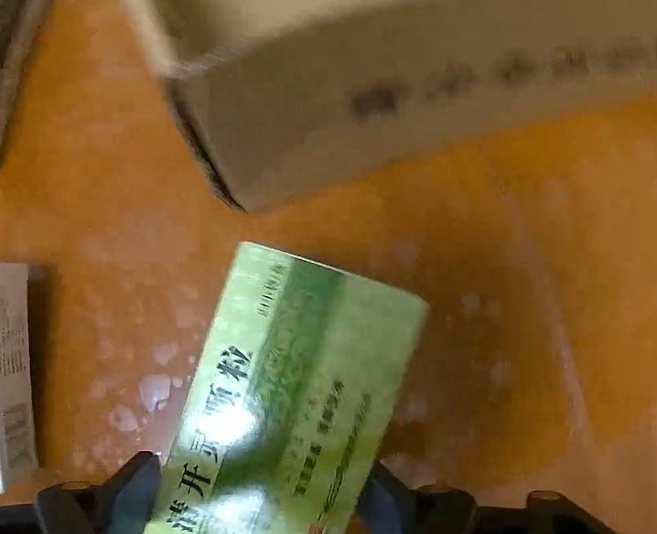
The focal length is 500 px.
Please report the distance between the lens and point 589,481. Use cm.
Approximately 18 cm
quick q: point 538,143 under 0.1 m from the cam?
No
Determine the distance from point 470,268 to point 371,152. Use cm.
Approximately 6 cm
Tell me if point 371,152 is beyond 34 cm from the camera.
No
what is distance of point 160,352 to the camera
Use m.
Approximately 0.20 m
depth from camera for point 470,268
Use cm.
Approximately 20 cm
